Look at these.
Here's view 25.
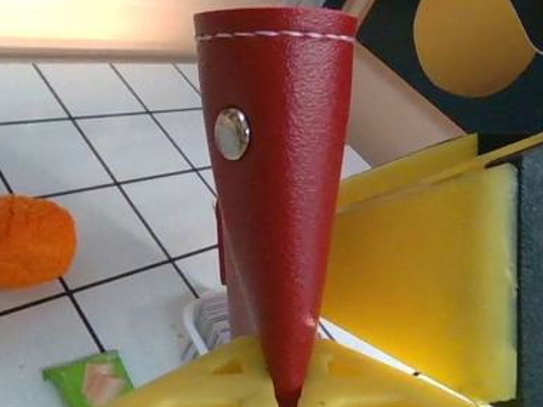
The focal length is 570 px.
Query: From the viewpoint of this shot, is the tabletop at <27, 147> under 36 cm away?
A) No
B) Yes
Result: A
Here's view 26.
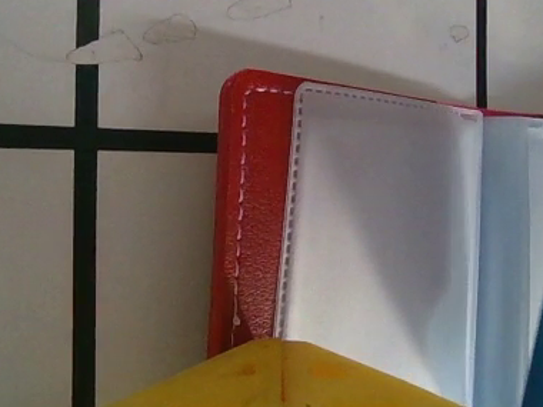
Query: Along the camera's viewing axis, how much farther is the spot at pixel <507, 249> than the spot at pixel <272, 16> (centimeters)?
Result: 2.1 cm
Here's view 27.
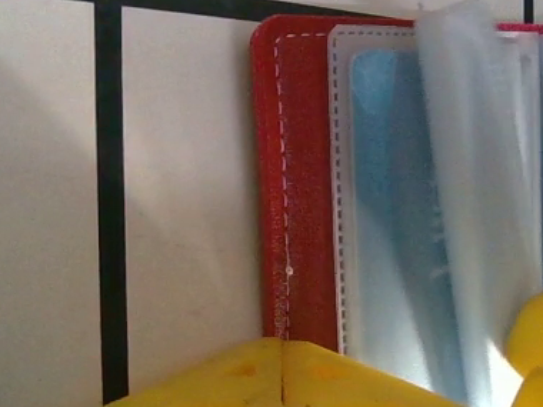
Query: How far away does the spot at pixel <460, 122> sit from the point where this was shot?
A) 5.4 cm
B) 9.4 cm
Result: B
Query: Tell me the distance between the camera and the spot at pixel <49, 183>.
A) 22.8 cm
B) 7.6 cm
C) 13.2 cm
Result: B
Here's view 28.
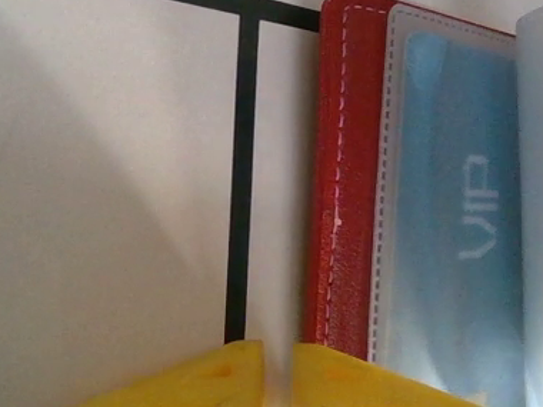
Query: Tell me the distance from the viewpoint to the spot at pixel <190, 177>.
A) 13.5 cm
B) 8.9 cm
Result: B
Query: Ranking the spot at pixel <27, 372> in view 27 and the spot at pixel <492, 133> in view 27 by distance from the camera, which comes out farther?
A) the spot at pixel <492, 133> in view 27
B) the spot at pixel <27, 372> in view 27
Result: A
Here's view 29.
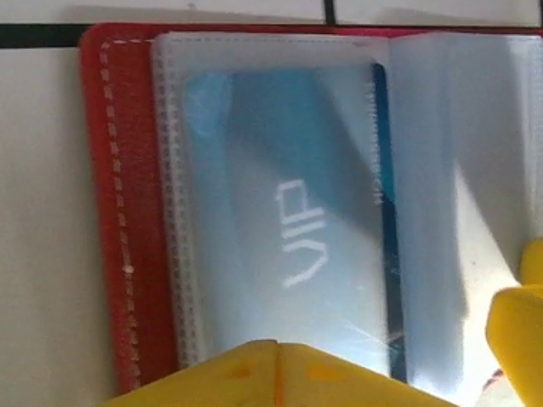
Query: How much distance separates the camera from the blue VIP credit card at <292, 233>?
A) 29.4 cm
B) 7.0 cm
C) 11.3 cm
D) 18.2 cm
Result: C
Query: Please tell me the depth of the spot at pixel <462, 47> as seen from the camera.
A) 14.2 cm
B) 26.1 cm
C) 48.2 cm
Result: A
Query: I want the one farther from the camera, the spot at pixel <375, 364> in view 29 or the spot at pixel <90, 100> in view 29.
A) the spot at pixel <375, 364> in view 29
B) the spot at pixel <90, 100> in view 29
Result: A
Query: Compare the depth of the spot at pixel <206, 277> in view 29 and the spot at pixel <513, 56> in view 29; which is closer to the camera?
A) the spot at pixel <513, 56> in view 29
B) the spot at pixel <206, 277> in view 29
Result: B
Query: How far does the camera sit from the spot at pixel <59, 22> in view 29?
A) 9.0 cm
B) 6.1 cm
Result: A
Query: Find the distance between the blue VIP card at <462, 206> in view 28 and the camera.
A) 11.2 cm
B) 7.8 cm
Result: A
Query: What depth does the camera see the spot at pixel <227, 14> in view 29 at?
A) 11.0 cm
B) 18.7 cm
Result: A
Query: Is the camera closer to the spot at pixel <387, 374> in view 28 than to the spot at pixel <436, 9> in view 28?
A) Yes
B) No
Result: A
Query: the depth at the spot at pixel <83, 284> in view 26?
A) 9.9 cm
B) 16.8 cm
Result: A
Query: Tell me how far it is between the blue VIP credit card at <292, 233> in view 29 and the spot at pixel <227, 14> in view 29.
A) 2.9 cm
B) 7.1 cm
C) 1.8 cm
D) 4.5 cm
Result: D
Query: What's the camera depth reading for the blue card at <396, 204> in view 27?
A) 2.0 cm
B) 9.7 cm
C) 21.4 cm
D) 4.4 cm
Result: B
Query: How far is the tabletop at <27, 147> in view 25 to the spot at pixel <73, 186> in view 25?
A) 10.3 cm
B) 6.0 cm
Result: B
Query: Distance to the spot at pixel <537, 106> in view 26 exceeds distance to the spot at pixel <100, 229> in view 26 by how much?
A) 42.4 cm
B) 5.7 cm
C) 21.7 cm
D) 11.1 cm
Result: B
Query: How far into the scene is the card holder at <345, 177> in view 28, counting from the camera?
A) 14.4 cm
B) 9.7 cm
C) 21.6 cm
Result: B
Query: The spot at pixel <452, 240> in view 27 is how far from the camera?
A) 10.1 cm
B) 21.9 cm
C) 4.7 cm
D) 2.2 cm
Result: A
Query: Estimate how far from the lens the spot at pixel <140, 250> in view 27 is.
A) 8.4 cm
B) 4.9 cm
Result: A
